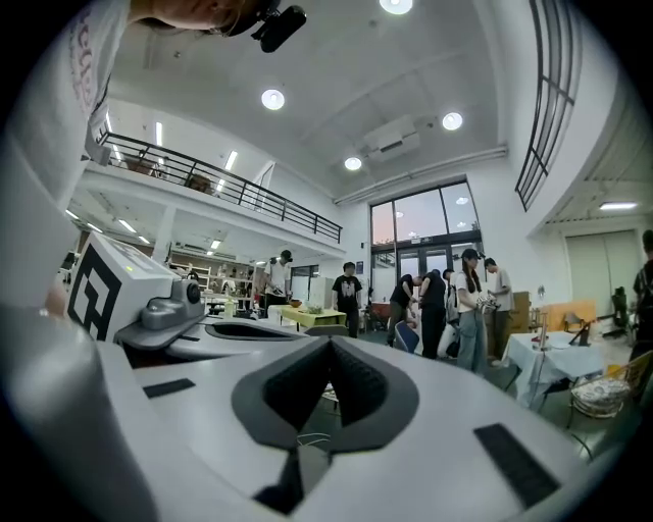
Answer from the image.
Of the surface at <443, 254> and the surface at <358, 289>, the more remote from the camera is the surface at <443, 254>.
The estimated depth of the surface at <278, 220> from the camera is 12.8 feet.
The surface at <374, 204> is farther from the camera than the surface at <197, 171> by 8.1 feet.
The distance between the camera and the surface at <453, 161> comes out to 10.8 feet.
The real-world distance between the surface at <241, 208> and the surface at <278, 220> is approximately 3.3 feet.
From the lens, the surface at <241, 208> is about 10.5 feet away.
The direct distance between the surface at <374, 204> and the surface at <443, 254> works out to 10.5 feet.
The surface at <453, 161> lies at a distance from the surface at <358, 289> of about 15.1 feet.
